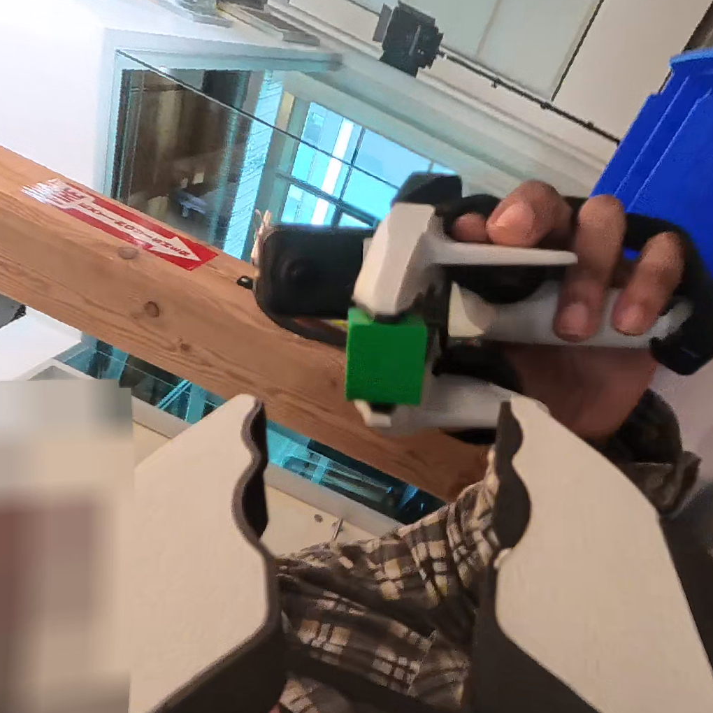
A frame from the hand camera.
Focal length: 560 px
Prompt: Give an estimate of the distance between the surface at <430, 169> and the surface at <246, 84>. [meters] Answer in a sentence.
Response: I get 1.61 m.

Prompt: Is the camera closer to the surface at <678, 594> than to the surface at <605, 32>? Answer yes or no.
Response: Yes

Prompt: What's the z-distance of the surface at <340, 133> from the camera (meters)? Answer in a sentence.
Response: It's about 5.16 m away.

Prompt: how far away is the surface at <677, 36> from the surface at <450, 545>
[meters] Tell me briefly.
Response: Estimated: 5.11 m.

Prompt: Let me check the distance from the surface at <605, 32> to the surface at <678, 594>. [meters] Answer in a sentence.
Response: My estimate is 5.31 m.

